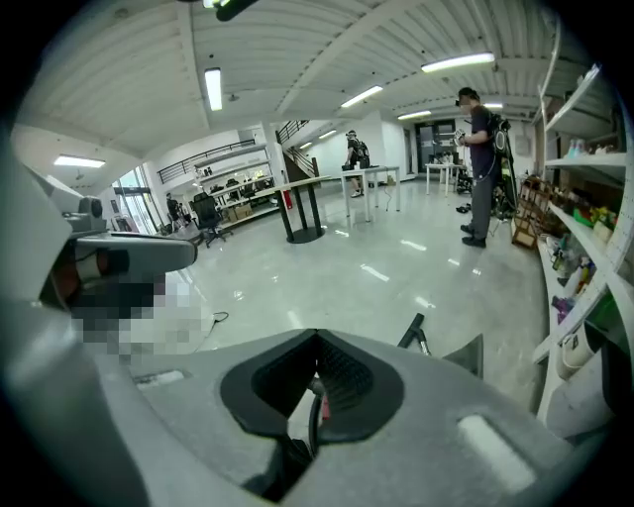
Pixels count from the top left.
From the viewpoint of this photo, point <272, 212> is 165.6 in away.
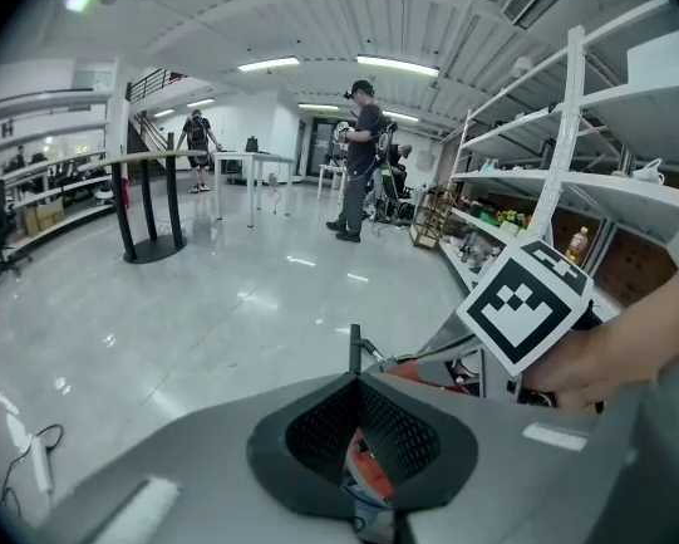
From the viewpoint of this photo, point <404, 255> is 77.8 in away.
